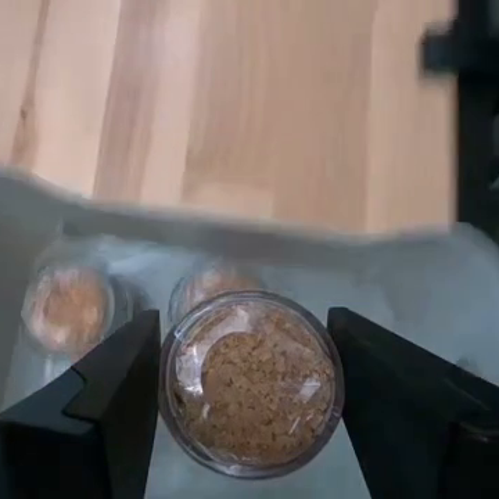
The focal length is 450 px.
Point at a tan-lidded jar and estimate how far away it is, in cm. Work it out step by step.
Position in the image: (250, 369)
Opposite edges: (160, 384), (343, 384)
Apparent span = 343 − 160 = 183 px
Actual span ≈ 3.6 cm
Depth = focal length × actual span ÷ apparent span = 450 × 3.6 ÷ 183 = 8.9 cm
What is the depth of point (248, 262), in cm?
23.1
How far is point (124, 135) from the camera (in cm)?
24.8
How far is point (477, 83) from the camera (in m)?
0.25
